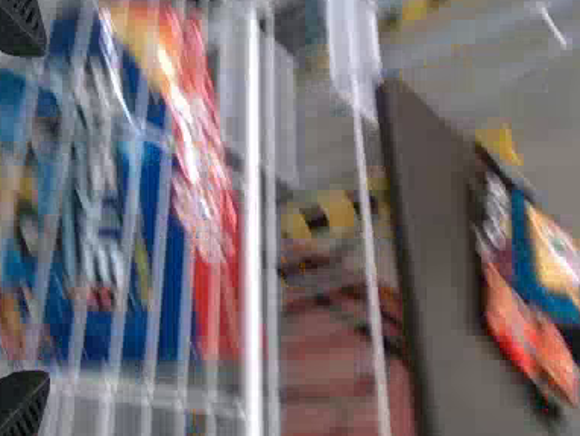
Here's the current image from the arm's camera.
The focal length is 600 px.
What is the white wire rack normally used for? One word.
Storage
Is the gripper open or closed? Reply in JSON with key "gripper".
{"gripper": "open"}
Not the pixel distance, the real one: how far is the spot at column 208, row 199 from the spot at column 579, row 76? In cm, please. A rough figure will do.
139 centimetres
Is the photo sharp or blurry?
The photo is blurry, with strong motion blur.
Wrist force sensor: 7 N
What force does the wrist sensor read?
The wrist force sensor reads 7 N.
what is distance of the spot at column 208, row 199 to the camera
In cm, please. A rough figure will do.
42 centimetres
